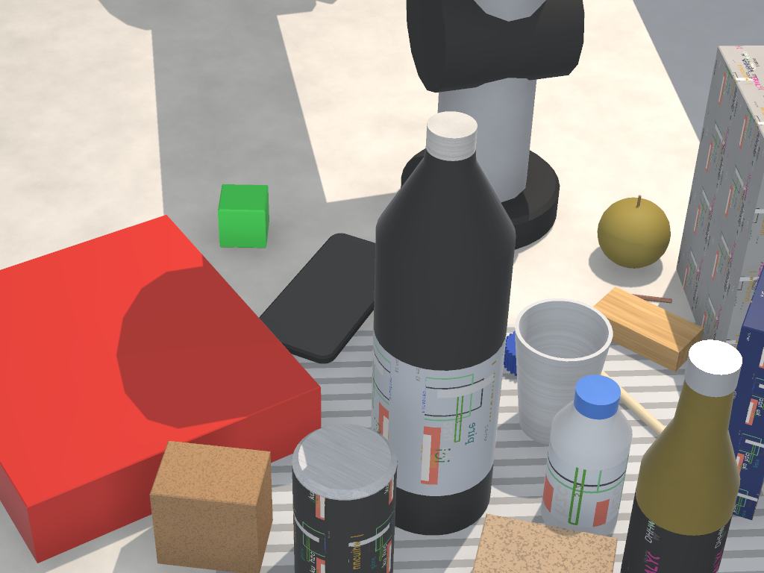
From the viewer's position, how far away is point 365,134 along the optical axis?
1422 mm

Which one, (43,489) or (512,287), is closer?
(43,489)

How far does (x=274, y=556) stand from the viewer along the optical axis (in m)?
0.994

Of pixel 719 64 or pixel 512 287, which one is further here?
pixel 512 287

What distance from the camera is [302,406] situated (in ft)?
3.439

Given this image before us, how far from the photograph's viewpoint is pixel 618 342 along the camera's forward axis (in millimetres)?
1178

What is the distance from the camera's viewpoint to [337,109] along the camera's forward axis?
145.8 cm

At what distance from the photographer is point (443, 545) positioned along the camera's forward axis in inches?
39.58

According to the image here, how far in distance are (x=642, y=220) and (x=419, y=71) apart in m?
0.228

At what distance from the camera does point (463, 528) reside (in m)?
1.017

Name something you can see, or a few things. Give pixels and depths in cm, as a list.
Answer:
- cube (243,215): 124.9 cm
- box (212,507): 94.4 cm

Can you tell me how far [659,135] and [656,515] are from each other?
0.645 meters

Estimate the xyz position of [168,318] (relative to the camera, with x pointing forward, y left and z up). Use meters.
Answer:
(1.104, 0.163, -0.024)

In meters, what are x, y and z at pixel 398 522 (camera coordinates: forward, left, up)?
(1.014, -0.012, -0.166)

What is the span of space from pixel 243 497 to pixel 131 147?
1.804ft

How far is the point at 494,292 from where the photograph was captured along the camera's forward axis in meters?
0.891

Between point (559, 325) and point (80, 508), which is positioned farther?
point (559, 325)

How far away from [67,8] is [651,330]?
808 mm
